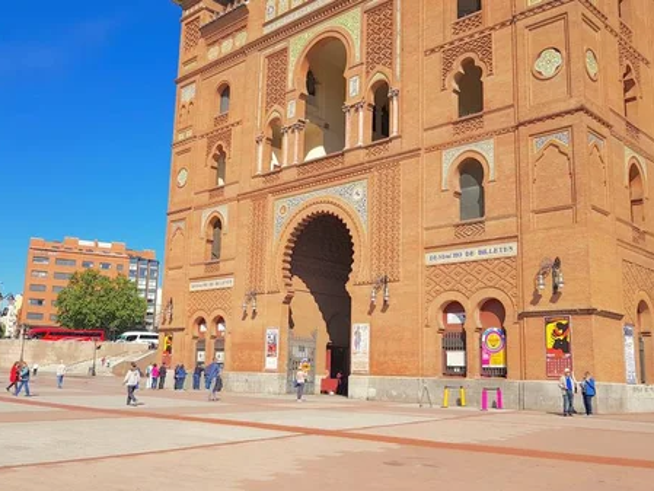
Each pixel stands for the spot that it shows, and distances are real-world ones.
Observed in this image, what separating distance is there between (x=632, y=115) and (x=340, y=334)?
46.7 feet

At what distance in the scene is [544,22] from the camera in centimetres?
2158

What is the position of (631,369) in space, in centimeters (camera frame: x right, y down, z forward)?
(921, 375, 2099)

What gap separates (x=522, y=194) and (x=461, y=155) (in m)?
2.81

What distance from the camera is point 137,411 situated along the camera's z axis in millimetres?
16194

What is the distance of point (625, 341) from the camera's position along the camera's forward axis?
20701 mm

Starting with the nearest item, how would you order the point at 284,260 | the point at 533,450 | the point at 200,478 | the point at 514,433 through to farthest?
the point at 200,478 < the point at 533,450 < the point at 514,433 < the point at 284,260

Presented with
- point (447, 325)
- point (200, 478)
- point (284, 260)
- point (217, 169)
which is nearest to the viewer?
point (200, 478)

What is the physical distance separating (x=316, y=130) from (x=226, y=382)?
11715mm

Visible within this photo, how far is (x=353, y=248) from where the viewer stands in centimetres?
2757

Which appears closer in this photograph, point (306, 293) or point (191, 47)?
point (306, 293)

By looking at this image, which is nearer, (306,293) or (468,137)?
(468,137)

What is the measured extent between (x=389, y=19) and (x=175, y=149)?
13754 mm

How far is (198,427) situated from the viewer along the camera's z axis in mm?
12736

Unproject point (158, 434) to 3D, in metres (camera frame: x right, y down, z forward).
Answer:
(-2.80, 3.14, 11.34)

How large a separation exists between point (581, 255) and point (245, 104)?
17321 millimetres

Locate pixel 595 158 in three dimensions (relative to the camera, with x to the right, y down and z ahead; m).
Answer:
(7.95, -2.60, 20.57)

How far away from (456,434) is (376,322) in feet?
37.0

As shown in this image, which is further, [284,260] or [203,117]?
[203,117]

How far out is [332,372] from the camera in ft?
95.3

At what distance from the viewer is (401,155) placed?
24402mm

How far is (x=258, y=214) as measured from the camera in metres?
29.2

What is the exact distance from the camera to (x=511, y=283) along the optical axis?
68.4ft
